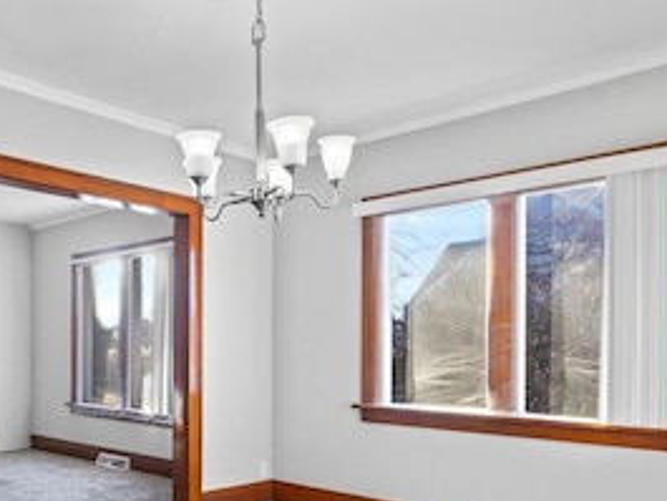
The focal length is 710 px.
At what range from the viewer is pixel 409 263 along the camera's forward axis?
190 inches

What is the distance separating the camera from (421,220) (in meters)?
4.83

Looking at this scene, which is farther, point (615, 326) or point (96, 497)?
point (96, 497)

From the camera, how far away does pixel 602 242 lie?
13.3 ft

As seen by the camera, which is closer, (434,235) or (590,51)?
(590,51)

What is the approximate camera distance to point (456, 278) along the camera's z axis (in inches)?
181

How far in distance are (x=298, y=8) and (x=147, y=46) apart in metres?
0.78

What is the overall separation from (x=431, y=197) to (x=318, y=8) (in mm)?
1665

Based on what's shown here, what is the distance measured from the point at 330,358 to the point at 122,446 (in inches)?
108

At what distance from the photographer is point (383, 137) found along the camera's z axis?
4.93m

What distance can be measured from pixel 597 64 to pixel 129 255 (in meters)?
4.41

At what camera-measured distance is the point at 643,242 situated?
3.82m

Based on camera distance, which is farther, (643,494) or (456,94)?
(456,94)

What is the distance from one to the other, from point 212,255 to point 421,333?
148cm

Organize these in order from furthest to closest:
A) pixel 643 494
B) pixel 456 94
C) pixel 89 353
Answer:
pixel 89 353
pixel 456 94
pixel 643 494

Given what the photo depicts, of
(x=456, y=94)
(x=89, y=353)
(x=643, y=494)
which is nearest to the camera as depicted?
(x=643, y=494)

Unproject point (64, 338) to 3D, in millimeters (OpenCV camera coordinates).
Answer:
(-2905, 941, 7215)

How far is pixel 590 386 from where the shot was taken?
4.00 m

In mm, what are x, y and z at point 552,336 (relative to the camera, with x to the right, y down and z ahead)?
(1174, 505, 4193)

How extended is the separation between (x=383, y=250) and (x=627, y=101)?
5.22ft

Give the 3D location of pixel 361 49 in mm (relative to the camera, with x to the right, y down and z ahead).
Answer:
(94, -943, 3674)

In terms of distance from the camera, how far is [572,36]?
371 centimetres

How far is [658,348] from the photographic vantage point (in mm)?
3710
